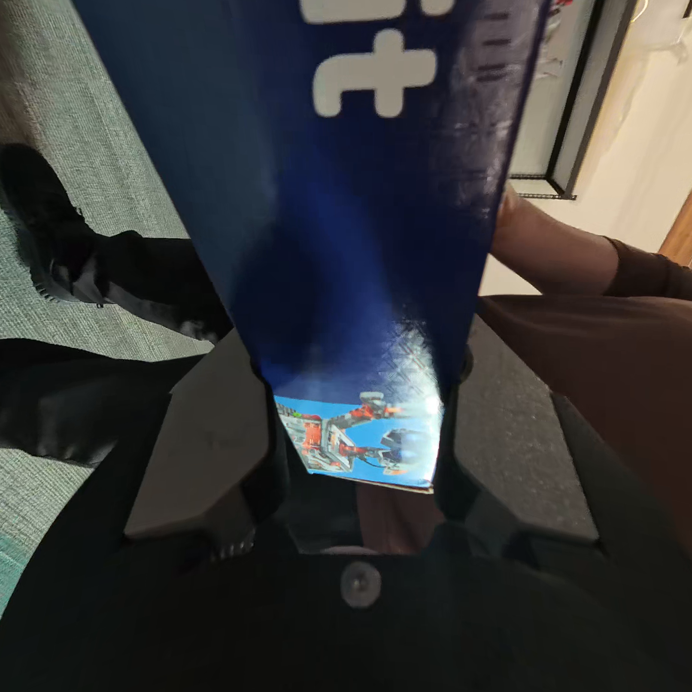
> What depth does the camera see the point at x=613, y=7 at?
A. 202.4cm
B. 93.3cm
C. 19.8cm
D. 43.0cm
A.
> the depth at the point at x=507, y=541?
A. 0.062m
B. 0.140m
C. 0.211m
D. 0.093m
A.
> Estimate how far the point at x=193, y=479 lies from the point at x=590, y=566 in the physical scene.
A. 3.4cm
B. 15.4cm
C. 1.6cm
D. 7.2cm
D.
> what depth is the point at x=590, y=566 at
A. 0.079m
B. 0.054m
B.
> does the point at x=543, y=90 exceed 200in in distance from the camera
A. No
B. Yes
A.
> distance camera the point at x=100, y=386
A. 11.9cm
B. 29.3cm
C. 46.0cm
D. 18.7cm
C.
